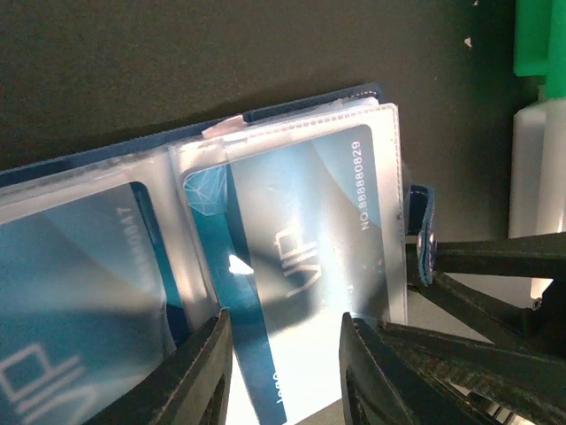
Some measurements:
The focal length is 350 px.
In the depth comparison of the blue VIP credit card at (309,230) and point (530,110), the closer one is the blue VIP credit card at (309,230).
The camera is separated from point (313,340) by 10.6 cm.
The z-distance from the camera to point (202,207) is 7.9 cm.
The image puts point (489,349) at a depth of 9.3 cm.
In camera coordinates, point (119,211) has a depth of 6.9 cm.
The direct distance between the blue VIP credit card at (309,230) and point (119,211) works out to 4.9 cm.
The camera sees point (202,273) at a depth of 8.2 cm.
